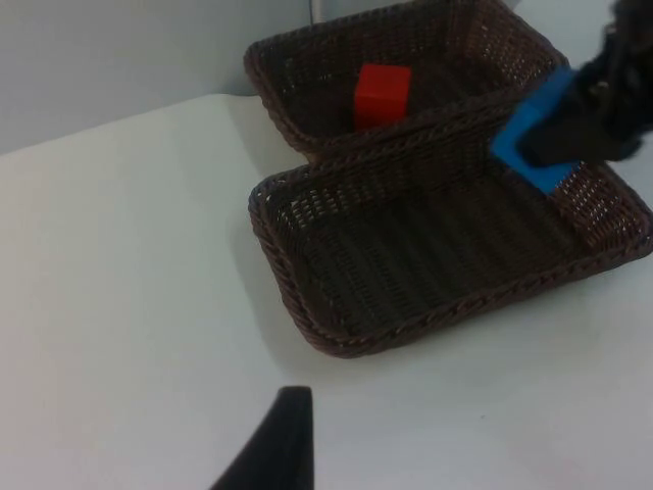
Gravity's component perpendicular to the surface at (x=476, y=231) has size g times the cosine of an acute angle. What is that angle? around 0 degrees
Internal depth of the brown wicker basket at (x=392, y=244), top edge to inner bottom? around 5.2 cm
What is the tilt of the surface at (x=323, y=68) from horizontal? around 74 degrees
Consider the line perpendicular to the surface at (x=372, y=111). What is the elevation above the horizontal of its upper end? around 0 degrees
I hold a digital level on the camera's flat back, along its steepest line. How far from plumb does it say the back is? around 49 degrees
